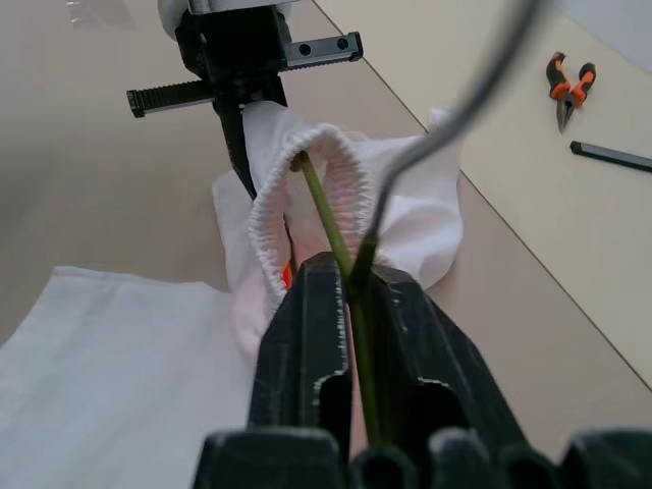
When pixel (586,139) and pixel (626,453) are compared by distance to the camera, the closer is pixel (626,453).
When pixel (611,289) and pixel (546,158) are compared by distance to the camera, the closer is pixel (611,289).
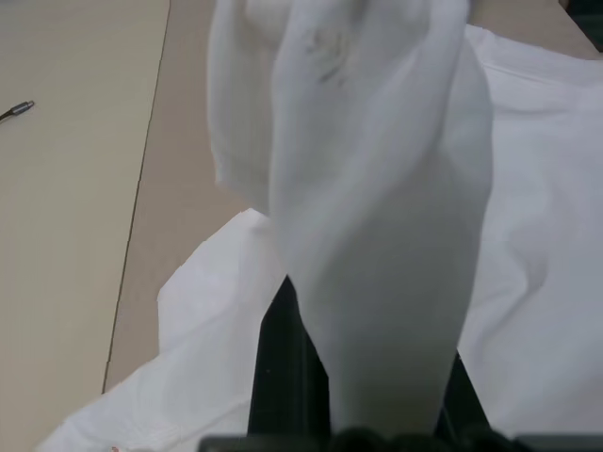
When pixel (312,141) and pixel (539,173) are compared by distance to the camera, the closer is pixel (312,141).
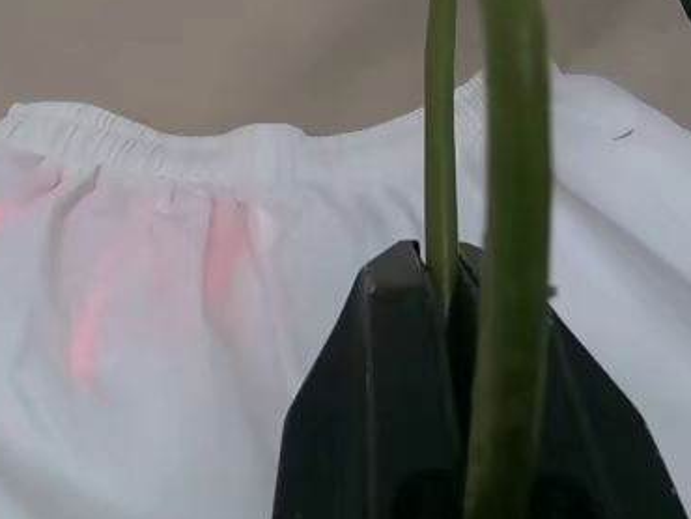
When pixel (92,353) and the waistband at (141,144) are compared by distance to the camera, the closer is pixel (92,353).
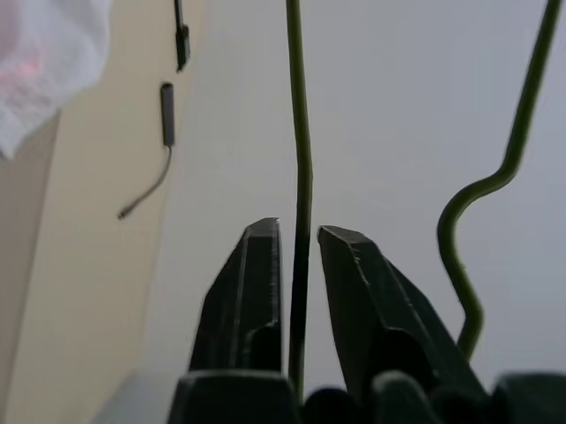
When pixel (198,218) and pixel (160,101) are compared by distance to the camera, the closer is pixel (160,101).
